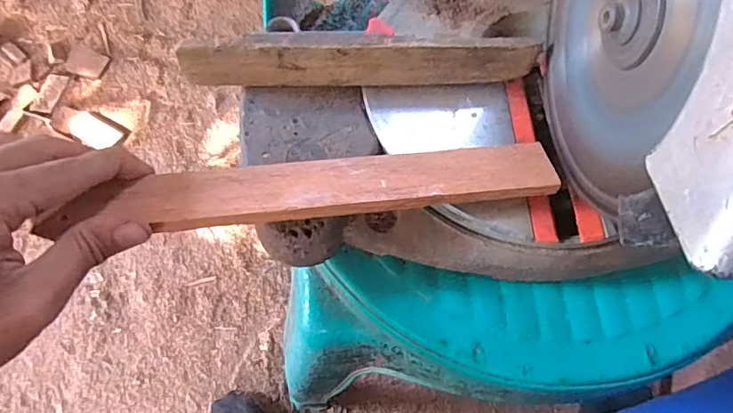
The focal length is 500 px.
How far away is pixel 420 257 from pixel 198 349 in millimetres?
530

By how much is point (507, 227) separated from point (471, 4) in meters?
0.174

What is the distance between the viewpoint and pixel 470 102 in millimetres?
326

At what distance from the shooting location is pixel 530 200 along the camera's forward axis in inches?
11.79

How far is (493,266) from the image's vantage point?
0.304 meters

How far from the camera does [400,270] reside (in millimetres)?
324

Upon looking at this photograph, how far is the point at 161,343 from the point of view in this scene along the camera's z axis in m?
0.731

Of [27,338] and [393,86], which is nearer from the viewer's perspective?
[27,338]

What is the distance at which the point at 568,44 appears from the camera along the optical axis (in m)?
0.286

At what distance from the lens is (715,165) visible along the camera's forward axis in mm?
158

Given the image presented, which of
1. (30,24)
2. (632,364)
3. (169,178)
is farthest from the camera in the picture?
(30,24)

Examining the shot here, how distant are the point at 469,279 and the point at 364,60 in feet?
0.497

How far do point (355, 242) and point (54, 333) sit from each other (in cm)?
64.5

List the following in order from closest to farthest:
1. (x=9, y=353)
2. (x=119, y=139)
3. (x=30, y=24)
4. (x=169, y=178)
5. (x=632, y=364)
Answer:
(x=9, y=353)
(x=169, y=178)
(x=632, y=364)
(x=119, y=139)
(x=30, y=24)

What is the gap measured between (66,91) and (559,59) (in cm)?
94.8

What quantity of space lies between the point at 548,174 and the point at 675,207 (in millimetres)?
111

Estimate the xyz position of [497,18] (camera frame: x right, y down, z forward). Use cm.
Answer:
(8.8, -12.7, 33.6)

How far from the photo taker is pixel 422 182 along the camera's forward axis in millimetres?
277

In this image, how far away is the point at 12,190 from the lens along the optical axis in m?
0.209

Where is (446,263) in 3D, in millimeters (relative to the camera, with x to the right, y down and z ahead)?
(49, 35, 306)

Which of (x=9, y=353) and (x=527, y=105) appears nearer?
(x=9, y=353)

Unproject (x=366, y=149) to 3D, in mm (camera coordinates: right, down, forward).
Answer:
(0, -35, 308)

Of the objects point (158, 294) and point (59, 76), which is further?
point (59, 76)
